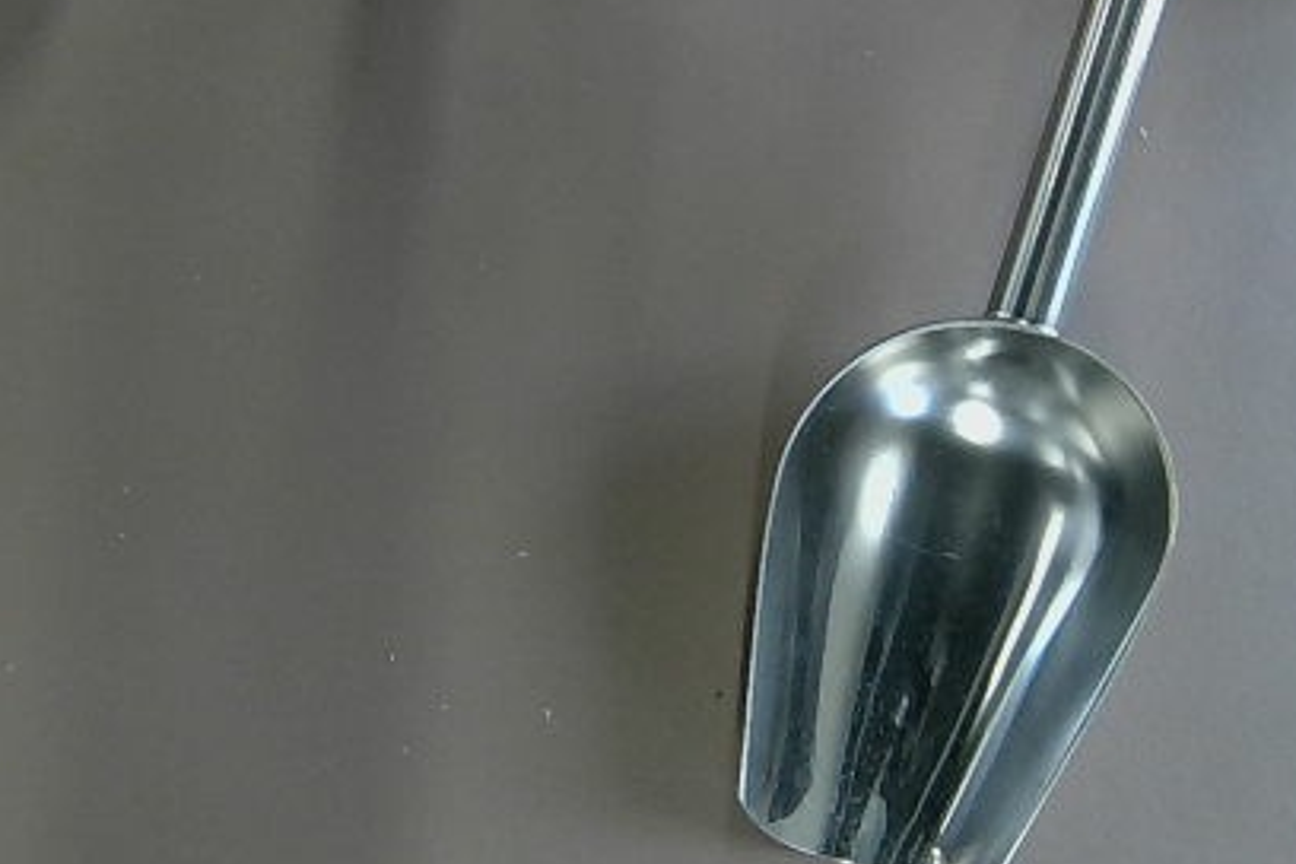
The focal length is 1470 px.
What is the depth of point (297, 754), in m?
0.386
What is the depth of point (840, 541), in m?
0.371
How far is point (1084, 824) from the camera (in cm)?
39.1
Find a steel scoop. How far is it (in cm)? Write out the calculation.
Position in the image: (967, 598)
Opposite edges: (867, 352), (1173, 485)
Size in the image = √((1173 - 867)² + (485 - 352)²) = 334 px
Physical size ≈ 8.0 cm
Distance from the camera = focal length × physical size / size in the image = 1470 × 8.0 / 334 = 35.2 cm
